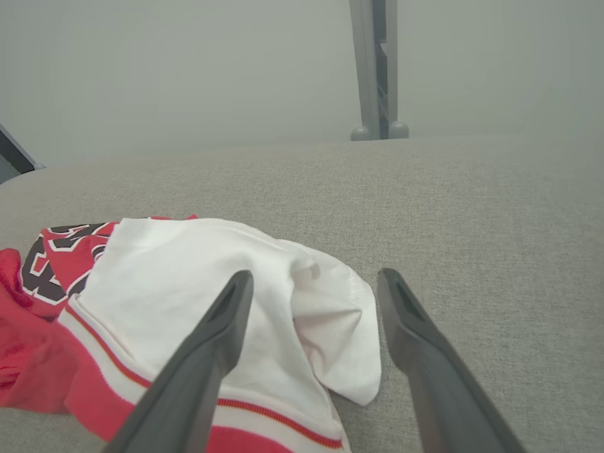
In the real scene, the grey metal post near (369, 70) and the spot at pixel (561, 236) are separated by nineteen inches, point to point.
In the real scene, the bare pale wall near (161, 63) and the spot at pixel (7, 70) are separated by sixteen inches, point to point.
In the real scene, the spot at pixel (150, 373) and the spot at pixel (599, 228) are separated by eleven inches, point to point.
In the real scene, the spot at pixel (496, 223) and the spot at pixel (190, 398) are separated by nine inches, point to point.
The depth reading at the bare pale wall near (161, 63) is twenty-five inches.
